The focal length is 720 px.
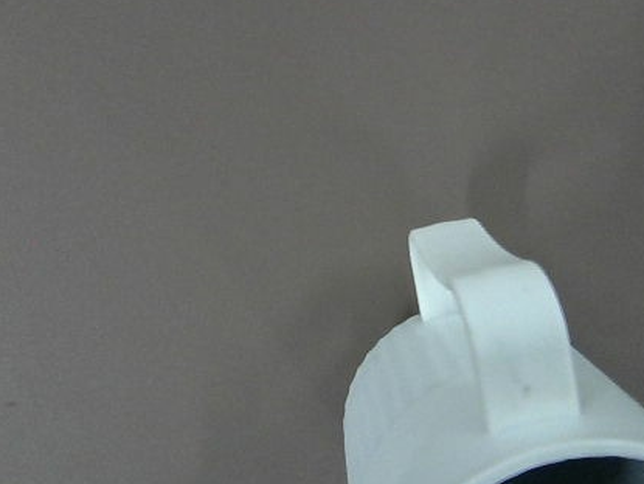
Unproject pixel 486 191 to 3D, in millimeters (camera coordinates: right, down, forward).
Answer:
(51, -16, 223)

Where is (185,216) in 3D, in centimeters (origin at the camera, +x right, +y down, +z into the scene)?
(-4.3, -0.8, 22.8)

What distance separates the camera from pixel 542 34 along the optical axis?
21.1 cm

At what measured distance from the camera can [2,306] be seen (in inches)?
9.37

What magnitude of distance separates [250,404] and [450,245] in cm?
9.9

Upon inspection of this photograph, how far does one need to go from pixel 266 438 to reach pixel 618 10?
0.175 meters

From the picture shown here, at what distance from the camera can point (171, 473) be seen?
25.1 centimetres

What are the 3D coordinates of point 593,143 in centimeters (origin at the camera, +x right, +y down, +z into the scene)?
(8.3, -3.0, 21.9)

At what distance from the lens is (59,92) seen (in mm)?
220

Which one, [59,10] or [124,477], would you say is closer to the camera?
[59,10]

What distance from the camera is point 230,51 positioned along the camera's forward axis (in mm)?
215

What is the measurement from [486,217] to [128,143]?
0.374 ft

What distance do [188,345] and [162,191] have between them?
0.052m

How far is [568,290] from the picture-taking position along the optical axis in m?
0.230

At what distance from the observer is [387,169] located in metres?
0.223

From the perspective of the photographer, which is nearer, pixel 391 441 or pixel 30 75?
pixel 391 441

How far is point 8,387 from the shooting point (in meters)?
0.245

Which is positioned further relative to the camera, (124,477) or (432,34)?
(124,477)

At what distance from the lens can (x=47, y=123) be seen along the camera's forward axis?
0.222 metres

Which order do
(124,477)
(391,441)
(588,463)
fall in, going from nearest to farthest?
(391,441), (588,463), (124,477)

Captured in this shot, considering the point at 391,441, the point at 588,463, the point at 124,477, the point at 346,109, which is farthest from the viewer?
the point at 124,477

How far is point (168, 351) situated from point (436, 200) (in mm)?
100

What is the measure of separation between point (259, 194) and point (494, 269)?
0.311 ft
